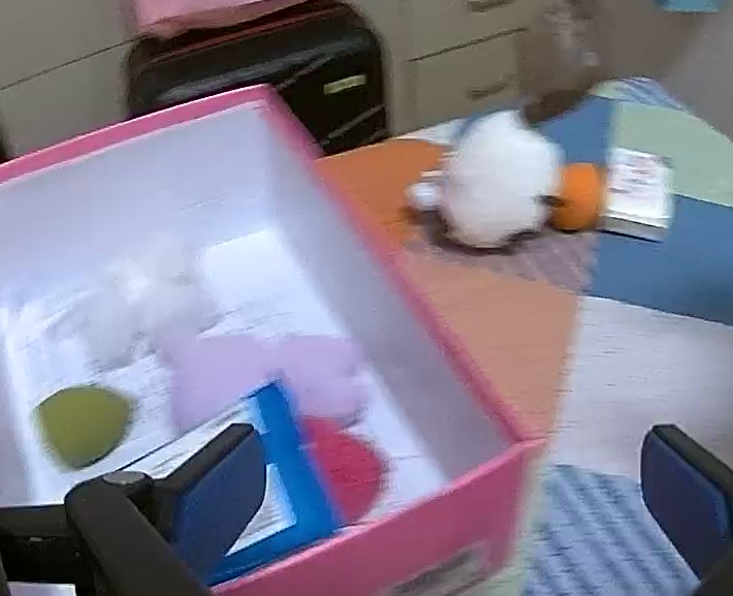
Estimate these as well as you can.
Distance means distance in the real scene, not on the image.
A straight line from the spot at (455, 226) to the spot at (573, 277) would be 8.0 centimetres long.
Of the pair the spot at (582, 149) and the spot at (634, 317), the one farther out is the spot at (582, 149).
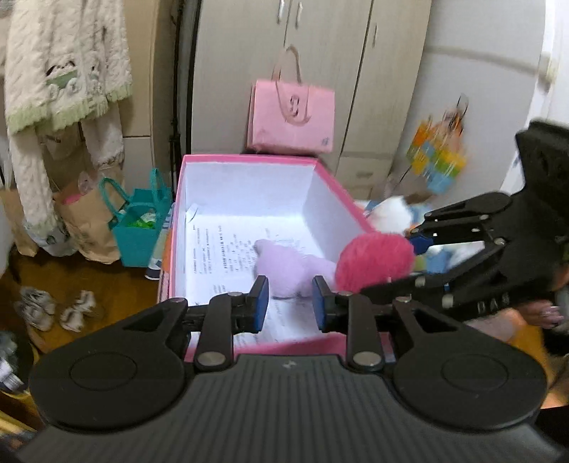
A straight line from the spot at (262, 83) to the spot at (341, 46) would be 37.8 centimetres long.
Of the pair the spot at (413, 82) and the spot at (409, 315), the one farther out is the spot at (413, 82).
